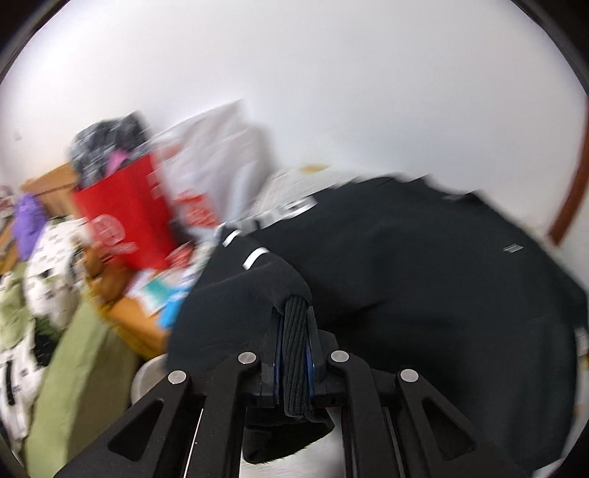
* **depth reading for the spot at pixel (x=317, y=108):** 399 millimeters
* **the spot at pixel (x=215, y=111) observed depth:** 328 millimeters
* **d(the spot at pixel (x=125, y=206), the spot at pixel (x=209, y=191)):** 178 millimeters
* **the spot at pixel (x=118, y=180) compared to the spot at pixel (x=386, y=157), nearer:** the spot at pixel (x=118, y=180)
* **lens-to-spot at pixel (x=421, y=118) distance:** 362 millimeters
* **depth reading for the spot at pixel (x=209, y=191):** 416 millimeters
